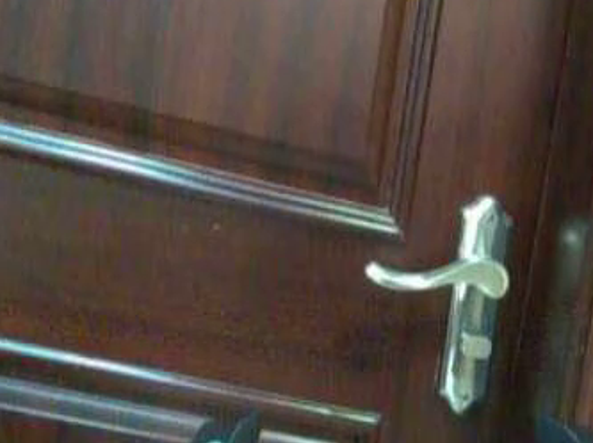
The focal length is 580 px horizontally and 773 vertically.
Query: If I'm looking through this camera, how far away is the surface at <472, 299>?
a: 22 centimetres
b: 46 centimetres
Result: b
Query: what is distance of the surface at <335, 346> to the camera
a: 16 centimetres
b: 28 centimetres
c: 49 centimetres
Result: c
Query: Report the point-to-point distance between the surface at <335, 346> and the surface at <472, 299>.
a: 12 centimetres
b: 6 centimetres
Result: a
